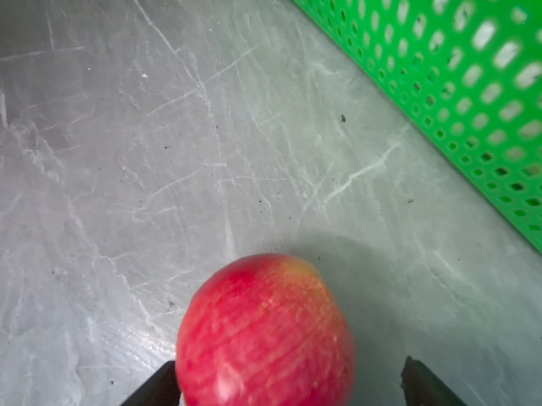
(1) how far forward along the gripper's pointing direction is the pale-green holed bin at (x=534, y=86) relative to the finger tips
Solution: 0.5in.
(2) Estimate how far from the lens the red apple at (x=266, y=346) is.
Solution: 2.6in.
(3) Which way should the end effector shift to line up with the pale-green holed bin at (x=534, y=86), left or right?
Solution: Right.
(4) How far do I need to slide sideways to line up with the red apple at (x=266, y=346)?
Solution: Left: 0.3in.
(5) State the up/down offset of the red apple at (x=266, y=346) from the gripper's pointing line in the end effector's frame.
Solution: Up: 1.3in.
